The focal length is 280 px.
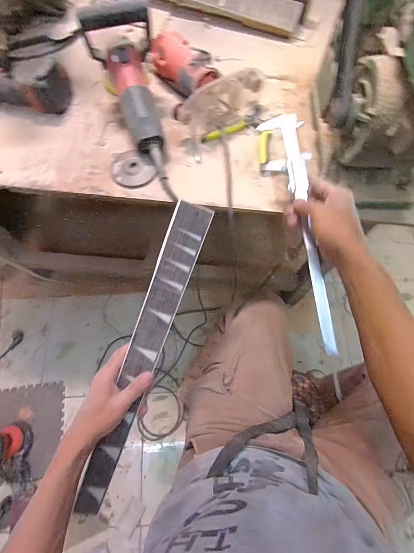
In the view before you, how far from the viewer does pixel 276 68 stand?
24.72 inches

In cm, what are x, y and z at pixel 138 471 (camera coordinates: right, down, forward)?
(-23.6, 67.2, 96.4)

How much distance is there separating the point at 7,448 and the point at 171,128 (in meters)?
1.101

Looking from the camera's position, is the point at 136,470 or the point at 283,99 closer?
the point at 283,99

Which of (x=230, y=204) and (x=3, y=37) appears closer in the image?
(x=230, y=204)

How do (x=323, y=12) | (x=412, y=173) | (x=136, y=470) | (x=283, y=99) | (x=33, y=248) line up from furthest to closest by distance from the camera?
(x=33, y=248) > (x=136, y=470) > (x=323, y=12) > (x=283, y=99) > (x=412, y=173)

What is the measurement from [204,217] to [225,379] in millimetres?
304

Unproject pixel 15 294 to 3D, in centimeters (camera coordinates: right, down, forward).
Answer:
(-80.1, 7.4, 116.7)

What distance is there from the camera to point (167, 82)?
0.630m

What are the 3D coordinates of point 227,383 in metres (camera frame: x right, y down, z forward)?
(0.039, 0.200, 0.526)

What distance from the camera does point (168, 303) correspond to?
0.436 meters

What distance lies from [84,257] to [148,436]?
2.381 feet

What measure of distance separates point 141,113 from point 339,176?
0.372 metres

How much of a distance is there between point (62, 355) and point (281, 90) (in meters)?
1.129

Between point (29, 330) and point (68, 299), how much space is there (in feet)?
0.652

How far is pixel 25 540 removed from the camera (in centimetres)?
31.0

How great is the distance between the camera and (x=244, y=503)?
306 mm

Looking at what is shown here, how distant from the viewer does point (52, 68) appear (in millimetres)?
532

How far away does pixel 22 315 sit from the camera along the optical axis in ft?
3.767

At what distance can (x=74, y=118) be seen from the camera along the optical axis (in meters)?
0.593

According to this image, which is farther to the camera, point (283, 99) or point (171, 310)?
point (283, 99)

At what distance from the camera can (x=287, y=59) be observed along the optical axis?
63.6cm

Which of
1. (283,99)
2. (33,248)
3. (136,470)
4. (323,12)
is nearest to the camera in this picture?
(283,99)
